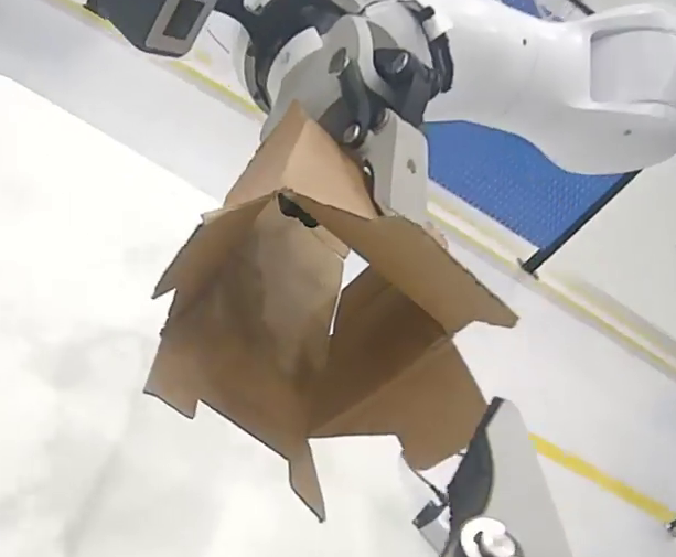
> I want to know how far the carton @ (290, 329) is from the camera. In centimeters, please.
About 26.0 cm
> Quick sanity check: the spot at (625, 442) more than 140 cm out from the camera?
Yes
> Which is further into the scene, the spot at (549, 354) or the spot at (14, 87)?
The spot at (549, 354)
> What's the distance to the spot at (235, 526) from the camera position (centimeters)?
About 36.0 cm
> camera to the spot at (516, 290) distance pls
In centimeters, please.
About 318.7 cm
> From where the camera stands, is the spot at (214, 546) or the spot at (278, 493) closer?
The spot at (214, 546)
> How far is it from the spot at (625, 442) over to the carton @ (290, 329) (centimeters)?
About 268.7 cm
